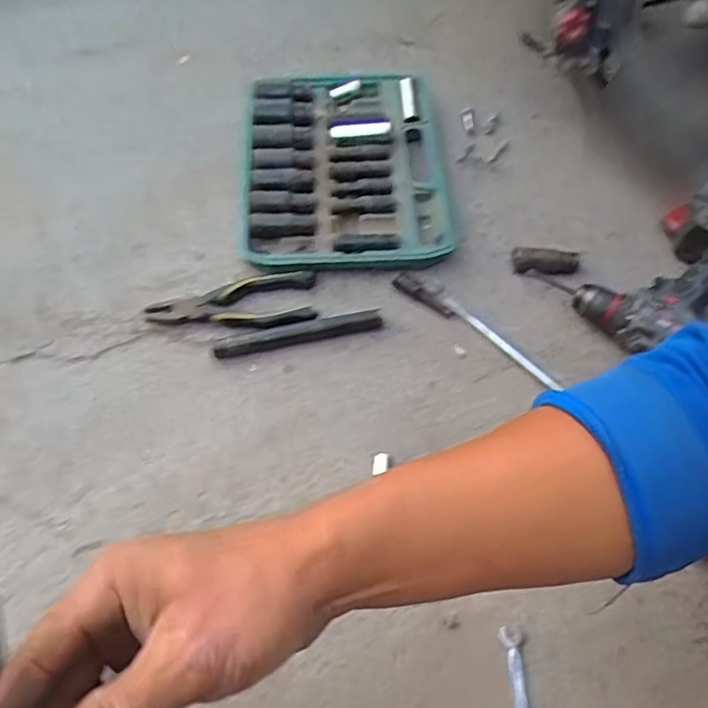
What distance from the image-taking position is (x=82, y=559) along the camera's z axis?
528mm

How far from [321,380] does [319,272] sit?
5.19 inches

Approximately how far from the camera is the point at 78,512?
554mm

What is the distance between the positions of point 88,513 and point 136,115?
22.03 inches

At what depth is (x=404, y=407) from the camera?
61.1 cm

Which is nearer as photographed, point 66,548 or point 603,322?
point 66,548

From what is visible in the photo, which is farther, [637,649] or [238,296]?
[238,296]

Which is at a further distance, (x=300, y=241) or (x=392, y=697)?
(x=300, y=241)

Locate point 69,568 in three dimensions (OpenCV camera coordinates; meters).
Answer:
(-0.258, 0.194, 0.526)

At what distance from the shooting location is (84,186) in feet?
2.56

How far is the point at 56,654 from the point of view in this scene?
225 millimetres

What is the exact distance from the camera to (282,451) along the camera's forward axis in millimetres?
587

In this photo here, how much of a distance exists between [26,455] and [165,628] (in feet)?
1.46

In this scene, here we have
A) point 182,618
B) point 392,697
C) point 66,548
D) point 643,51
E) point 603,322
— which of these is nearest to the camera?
point 182,618

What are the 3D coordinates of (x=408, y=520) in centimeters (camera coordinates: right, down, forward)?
(2.5, 7.6, 26.3)

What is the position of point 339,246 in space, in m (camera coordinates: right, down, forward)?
(-0.017, -0.125, 0.678)

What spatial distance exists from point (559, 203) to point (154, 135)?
21.87 inches

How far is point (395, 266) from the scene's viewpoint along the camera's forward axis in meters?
0.67

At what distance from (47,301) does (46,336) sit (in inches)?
1.92

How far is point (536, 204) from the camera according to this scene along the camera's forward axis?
730 millimetres

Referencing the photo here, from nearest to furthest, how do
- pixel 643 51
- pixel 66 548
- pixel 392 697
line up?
pixel 392 697 → pixel 66 548 → pixel 643 51

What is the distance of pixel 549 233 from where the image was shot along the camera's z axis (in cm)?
71.0

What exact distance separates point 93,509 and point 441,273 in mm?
446
